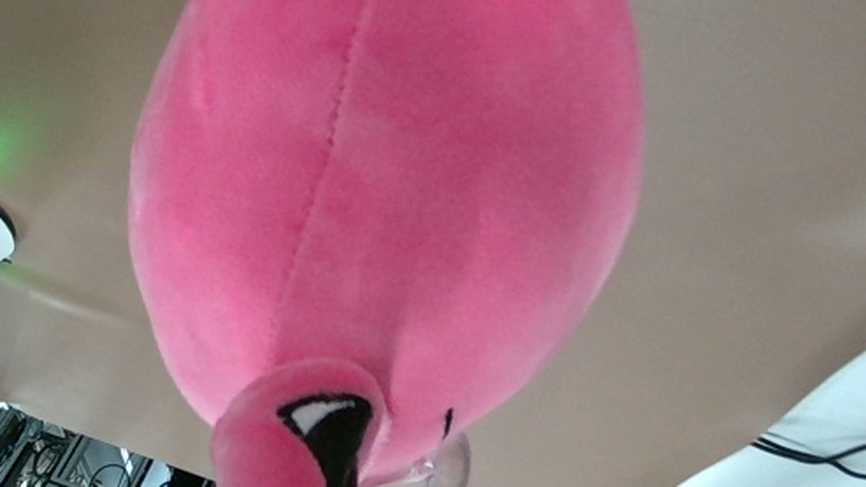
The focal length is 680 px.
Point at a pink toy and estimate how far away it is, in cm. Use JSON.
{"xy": [387, 150], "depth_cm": 14.9}
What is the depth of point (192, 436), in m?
1.29
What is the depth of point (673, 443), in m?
0.83
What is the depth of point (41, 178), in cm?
81.1
